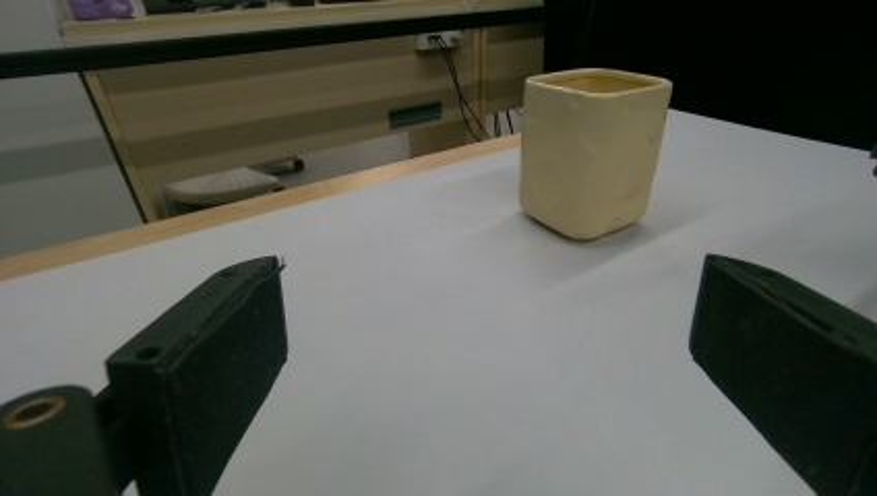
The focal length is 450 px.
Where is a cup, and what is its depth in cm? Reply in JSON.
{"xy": [588, 151], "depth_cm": 29.7}
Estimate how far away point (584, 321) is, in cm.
26.4
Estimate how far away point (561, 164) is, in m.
0.32
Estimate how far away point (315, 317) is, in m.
0.28
